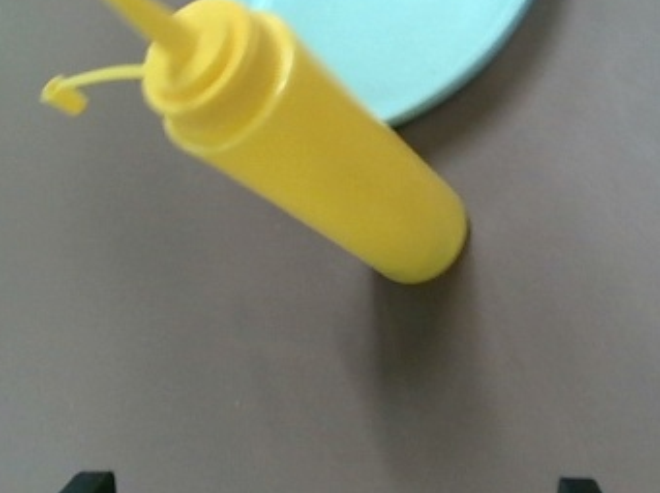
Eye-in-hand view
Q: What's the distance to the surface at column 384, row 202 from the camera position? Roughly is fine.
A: 0.26 metres.
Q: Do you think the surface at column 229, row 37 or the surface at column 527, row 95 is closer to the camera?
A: The surface at column 229, row 37.
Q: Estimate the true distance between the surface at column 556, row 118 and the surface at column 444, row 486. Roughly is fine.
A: 0.16 metres.
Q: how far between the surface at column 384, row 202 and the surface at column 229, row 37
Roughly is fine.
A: 0.09 metres.
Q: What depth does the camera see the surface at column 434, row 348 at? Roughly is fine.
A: 0.30 metres.
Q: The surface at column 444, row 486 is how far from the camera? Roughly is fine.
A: 0.28 metres.
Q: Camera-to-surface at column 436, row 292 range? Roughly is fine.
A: 0.31 metres.
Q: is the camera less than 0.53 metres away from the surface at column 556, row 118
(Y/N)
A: Y.
